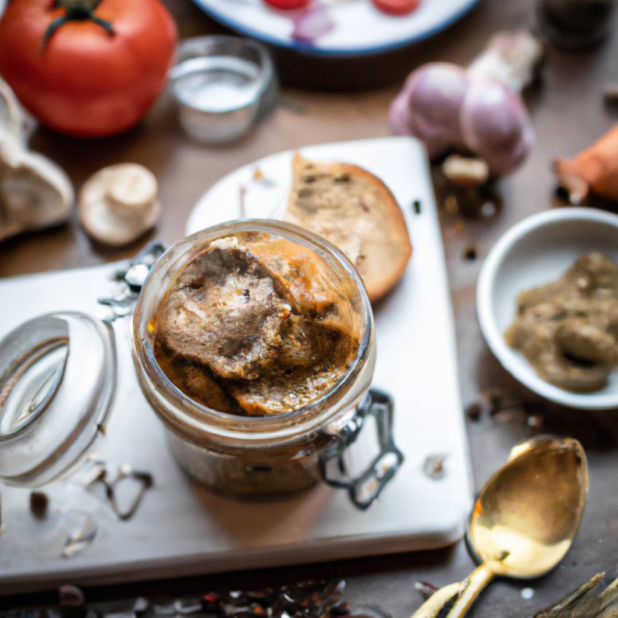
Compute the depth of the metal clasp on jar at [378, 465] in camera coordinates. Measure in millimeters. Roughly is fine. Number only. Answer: 423
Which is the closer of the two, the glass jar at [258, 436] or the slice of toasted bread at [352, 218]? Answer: glass jar
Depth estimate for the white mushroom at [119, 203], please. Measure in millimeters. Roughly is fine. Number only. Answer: 479
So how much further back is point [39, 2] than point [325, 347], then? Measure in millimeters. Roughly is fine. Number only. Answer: 126
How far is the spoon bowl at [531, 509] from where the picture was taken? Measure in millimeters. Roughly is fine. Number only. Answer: 429
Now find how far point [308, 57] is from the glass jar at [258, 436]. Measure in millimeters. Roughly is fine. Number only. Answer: 250
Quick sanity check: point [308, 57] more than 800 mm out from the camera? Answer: no
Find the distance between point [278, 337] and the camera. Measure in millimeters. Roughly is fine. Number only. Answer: 360
